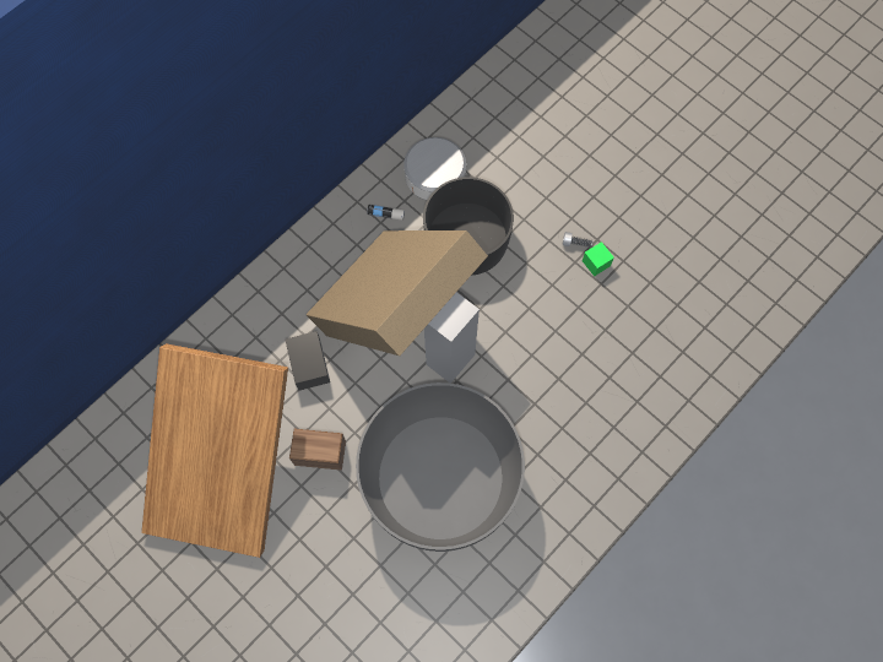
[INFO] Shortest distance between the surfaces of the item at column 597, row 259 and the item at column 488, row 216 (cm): 10
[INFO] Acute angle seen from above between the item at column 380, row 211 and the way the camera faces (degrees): 79
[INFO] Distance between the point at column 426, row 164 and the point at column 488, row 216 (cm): 11
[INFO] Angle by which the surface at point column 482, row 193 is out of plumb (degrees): 3
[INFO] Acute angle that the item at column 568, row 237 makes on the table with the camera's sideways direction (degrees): 13
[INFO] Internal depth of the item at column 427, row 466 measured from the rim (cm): 8
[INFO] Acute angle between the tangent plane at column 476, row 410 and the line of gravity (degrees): 14
